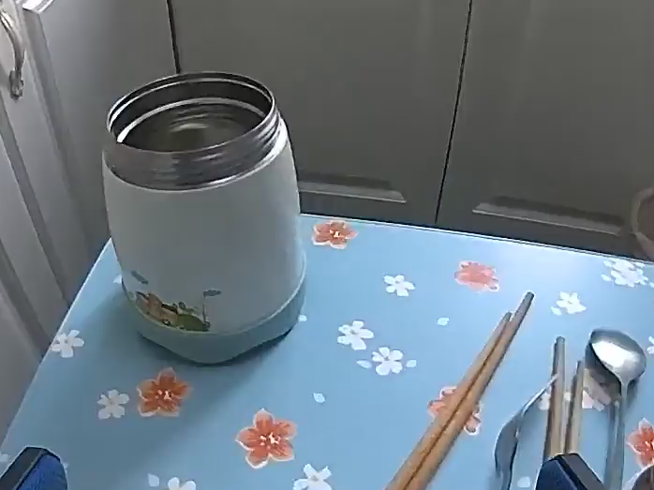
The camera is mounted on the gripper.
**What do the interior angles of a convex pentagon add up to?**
They add up to 540 degrees.

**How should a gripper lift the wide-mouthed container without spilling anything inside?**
Grip it firmly around the body and keep it upright while lifting it slowly.

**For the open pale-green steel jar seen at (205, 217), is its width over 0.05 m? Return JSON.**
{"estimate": true}

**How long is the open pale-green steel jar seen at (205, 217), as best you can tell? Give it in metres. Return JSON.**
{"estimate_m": 0.155}

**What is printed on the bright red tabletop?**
The tabletop is actually light blue, and it is printed with flowers.

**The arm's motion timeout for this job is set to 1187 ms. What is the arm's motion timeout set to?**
1187 ms

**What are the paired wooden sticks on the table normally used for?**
Picking up food

